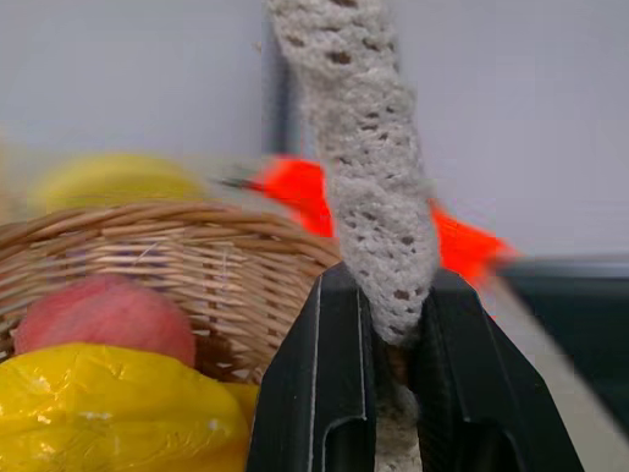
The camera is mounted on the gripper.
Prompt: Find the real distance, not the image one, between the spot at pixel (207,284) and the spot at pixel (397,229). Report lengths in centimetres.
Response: 17.2 centimetres

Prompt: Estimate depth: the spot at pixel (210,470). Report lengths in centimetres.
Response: 13.7 centimetres

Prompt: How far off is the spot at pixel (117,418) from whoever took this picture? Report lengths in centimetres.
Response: 14.0 centimetres

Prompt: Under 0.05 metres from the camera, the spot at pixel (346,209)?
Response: no

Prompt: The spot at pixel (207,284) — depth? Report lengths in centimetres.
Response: 22.8 centimetres

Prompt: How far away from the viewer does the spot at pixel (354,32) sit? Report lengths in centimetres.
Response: 6.6 centimetres

